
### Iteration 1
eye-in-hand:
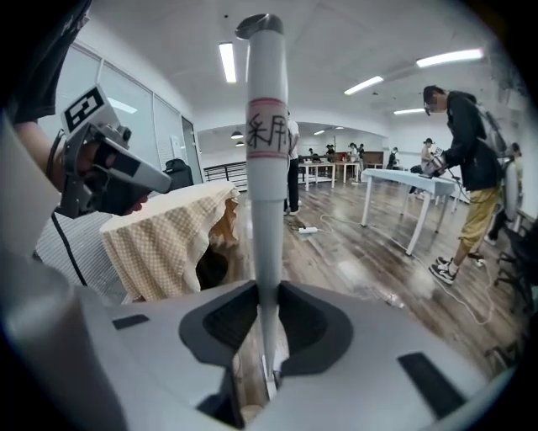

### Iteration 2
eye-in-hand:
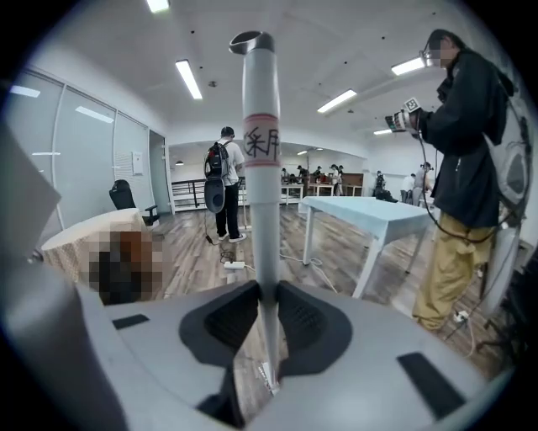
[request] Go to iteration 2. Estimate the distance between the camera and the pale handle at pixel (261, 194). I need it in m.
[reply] 0.09 metres
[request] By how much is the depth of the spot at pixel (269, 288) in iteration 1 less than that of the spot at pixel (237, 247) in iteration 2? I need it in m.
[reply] 1.63 metres
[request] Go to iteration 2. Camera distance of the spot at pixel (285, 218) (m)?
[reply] 2.96 metres
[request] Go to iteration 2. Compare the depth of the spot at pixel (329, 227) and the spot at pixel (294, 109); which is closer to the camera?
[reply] The spot at pixel (329, 227)
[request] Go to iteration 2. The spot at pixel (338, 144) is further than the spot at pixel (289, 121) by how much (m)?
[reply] 0.67 metres
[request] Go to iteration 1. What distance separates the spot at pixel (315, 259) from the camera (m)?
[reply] 1.10 metres
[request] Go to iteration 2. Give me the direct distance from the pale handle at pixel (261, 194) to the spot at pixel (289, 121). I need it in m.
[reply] 4.77 metres
